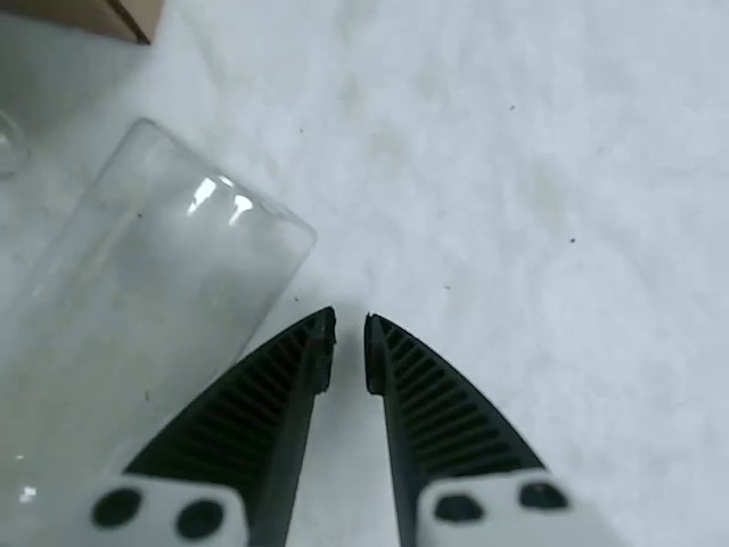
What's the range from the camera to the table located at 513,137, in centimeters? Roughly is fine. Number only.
17
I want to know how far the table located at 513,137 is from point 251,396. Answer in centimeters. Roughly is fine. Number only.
12
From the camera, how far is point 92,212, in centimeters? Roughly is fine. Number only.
15
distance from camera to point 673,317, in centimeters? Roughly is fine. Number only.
18
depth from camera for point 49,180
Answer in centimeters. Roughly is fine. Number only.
15
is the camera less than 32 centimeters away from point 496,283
Yep
